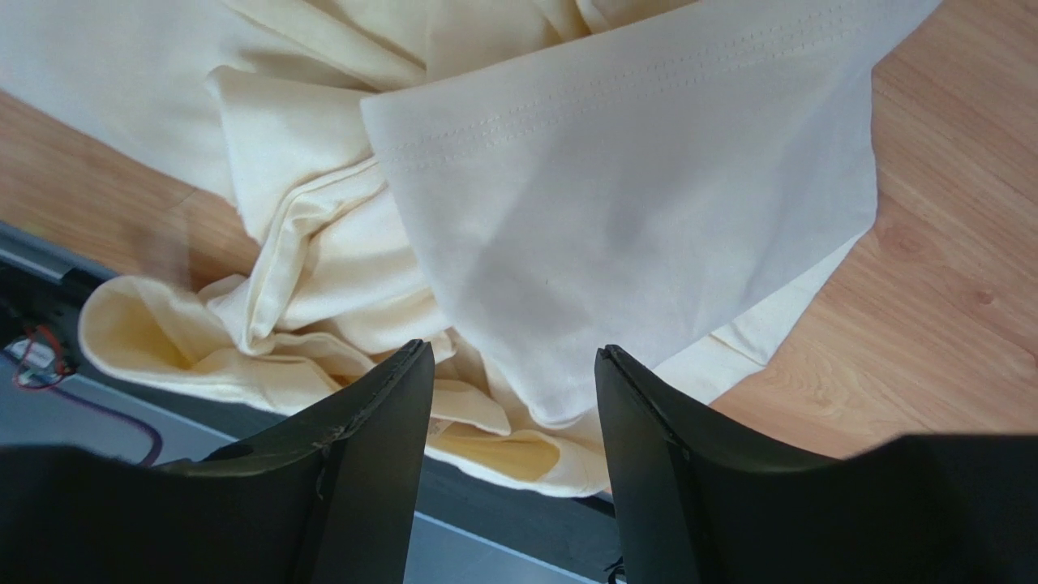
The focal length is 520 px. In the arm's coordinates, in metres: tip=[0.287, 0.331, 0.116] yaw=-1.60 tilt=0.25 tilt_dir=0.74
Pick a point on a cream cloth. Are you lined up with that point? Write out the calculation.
Cream cloth: pixel (217, 90)
Going straight down, the gripper lands at: (525, 289)
Error right in the picture ≈ -0.123 m
Error up in the picture ≈ 0.043 m
Picture right, in the arm's axes = (cos(yaw), sin(yaw)) = (cos(-1.60), sin(-1.60)) = (-0.029, -1.000)
Picture up, in the arm's axes = (-sin(yaw), cos(yaw)) = (1.000, -0.029)
Move = error right · picture right + error up · picture up = -0.123 · (-0.029, -1.000) + 0.043 · (1.000, -0.029) = (0.047, 0.122) m
Goal = tip + move = (0.287, 0.331) + (0.047, 0.122) = (0.334, 0.453) m
Distance to move = √(0.047² + 0.122²) = 0.131 m
Lined up (within 0.02 m)? 0.131 ≥ 0.02, so no
